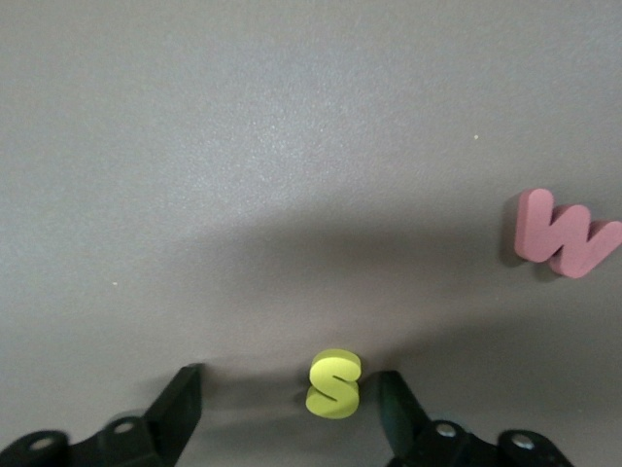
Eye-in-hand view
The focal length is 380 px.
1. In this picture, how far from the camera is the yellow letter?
About 142 mm
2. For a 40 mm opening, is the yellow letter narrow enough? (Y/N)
Y
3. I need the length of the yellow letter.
About 26 mm
